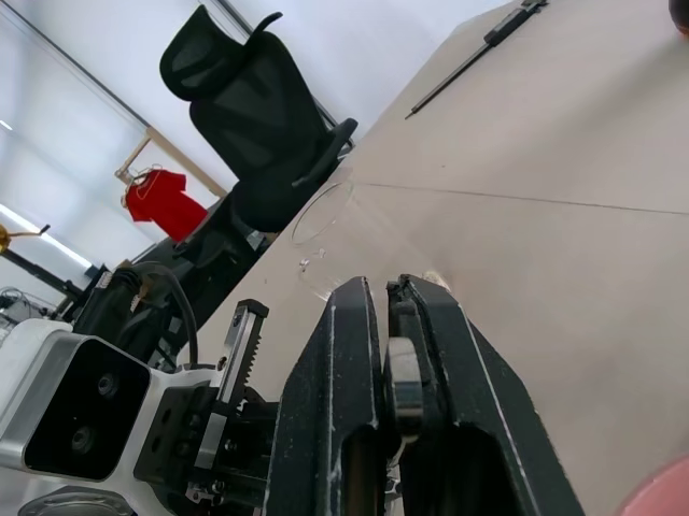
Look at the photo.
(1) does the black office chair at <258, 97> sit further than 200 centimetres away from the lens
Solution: No.
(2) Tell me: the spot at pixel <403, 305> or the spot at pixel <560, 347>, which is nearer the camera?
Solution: The spot at pixel <403, 305>.
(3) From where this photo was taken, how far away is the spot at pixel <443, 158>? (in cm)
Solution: 47.5 centimetres.
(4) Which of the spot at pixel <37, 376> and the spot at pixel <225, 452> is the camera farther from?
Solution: The spot at pixel <225, 452>.
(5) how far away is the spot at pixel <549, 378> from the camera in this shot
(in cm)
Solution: 23.0 centimetres.
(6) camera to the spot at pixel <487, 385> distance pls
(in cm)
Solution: 6.2 centimetres.
